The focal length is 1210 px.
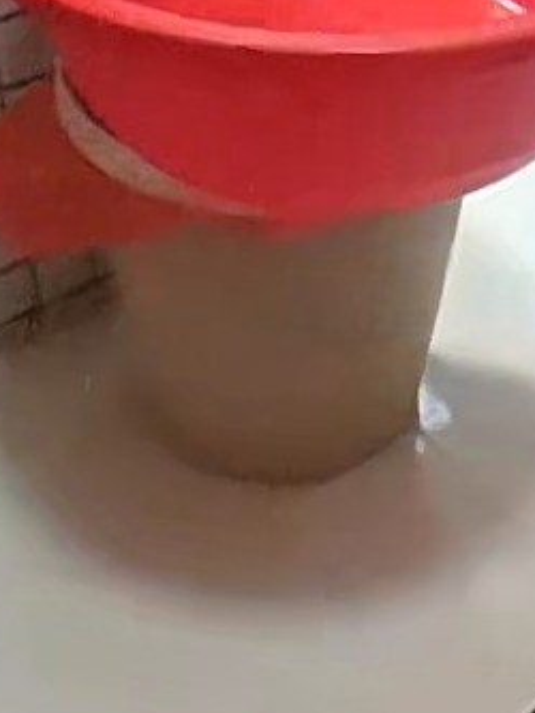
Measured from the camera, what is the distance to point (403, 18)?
75.1 cm

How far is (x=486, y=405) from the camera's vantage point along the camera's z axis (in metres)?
0.90

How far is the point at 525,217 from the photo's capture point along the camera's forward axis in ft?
3.57

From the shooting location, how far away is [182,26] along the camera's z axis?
49.0cm

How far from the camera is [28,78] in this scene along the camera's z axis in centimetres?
82.4
